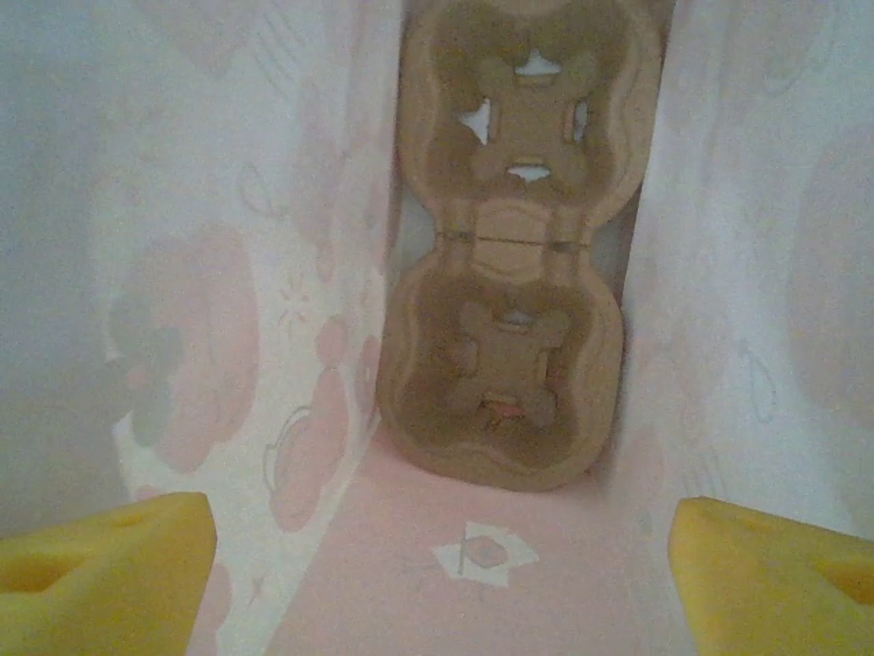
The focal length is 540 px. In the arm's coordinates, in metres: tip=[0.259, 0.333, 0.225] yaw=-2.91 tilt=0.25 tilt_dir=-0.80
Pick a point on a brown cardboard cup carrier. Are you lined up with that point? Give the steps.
Brown cardboard cup carrier: at (508, 342)
Spot straight below the gripper: (487, 305)
Gap right in the image ≈ 0.012 m
Gap up in the image ≈ -0.020 m
Image right, in the arm's axes = (cos(yaw), sin(yaw)) = (cos(-2.91), sin(-2.91)) = (-0.973, -0.230)
Image up, in the arm's axes = (-sin(yaw), cos(yaw)) = (0.230, -0.973)
Move = gap right * image right + gap up * image up = 0.012 * (-0.973, -0.230) + (-0.020) * (0.230, -0.973) = (-0.016, 0.017) m
Target = tip + move = (0.259, 0.333) + (-0.016, 0.017) = (0.243, 0.350) m
Length of the move = sqrt((-0.016)^2 + 0.017^2) = 0.023 m
Lined up (within 0.02 m)? 0.023 >= 0.02, so no
